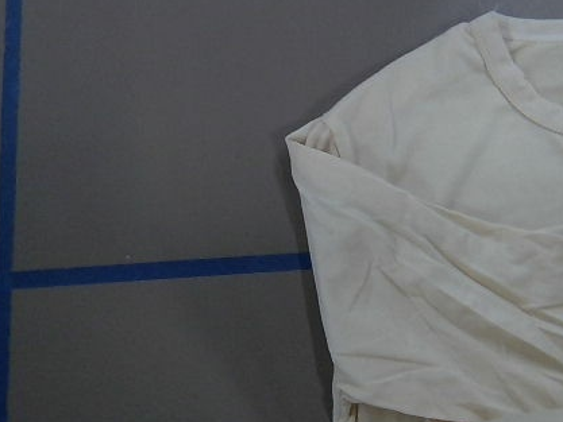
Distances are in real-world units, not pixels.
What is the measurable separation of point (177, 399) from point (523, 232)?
219 millimetres

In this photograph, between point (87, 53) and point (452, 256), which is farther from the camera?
point (87, 53)

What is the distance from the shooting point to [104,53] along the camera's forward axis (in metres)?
0.39

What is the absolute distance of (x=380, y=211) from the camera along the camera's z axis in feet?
1.22

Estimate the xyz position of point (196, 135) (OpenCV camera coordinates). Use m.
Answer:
(-0.051, -0.046, 0.382)

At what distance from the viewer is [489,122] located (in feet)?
1.26

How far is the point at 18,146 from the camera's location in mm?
379

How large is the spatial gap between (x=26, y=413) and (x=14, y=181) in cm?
13.0

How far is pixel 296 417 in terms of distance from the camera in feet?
1.15

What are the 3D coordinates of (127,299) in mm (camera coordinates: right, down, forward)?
(-87, 50, 362)

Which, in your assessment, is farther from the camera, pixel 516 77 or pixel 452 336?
pixel 516 77

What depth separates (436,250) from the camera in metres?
0.37

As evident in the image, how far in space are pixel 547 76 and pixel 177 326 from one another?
0.28 meters

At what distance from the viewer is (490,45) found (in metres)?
0.39

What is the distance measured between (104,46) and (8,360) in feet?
0.63

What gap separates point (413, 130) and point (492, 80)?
0.06 metres

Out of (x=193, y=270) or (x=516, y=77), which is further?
(x=516, y=77)

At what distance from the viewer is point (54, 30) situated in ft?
1.29

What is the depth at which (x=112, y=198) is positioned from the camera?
0.37 metres

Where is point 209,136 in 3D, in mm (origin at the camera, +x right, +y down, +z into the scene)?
(-43, -45, 382)

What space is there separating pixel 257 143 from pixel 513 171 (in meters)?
0.16
